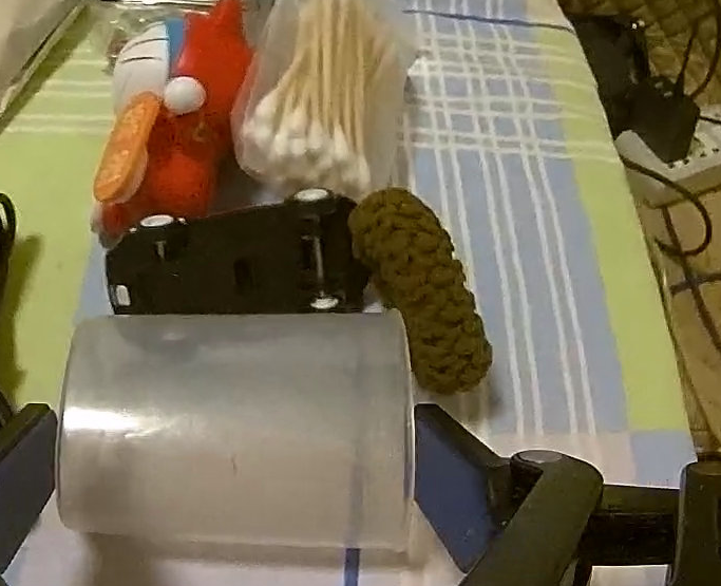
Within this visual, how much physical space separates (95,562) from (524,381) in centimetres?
11.6

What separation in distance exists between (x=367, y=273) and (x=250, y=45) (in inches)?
2.96

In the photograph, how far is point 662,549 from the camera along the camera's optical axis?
0.090m

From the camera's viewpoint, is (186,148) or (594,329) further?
(594,329)

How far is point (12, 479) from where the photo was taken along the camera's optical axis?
105 mm

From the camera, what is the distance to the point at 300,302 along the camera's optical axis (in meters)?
0.197

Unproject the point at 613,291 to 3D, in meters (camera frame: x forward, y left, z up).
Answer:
(0.225, -0.075, -0.001)

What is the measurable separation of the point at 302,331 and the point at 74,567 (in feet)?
0.246

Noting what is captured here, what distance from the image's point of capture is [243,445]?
5.99 inches

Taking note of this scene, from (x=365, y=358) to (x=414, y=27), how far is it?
6.59 inches

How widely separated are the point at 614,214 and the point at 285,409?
0.451 feet

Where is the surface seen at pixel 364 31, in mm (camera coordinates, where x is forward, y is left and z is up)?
(229, -3, 78)

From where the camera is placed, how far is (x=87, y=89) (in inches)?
9.86

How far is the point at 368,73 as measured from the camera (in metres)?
0.227

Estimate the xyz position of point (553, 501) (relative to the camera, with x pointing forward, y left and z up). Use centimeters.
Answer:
(8.9, -2.3, -2.4)

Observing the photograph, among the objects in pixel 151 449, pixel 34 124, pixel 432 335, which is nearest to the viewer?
pixel 151 449

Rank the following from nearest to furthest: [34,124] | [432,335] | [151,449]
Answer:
[151,449]
[432,335]
[34,124]

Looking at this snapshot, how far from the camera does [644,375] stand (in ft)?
0.690

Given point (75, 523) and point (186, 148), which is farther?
point (186, 148)

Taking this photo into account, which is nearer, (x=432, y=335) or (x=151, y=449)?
(x=151, y=449)

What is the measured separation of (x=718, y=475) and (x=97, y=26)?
0.850 feet

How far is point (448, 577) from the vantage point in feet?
0.571

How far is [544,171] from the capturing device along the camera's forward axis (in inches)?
9.85
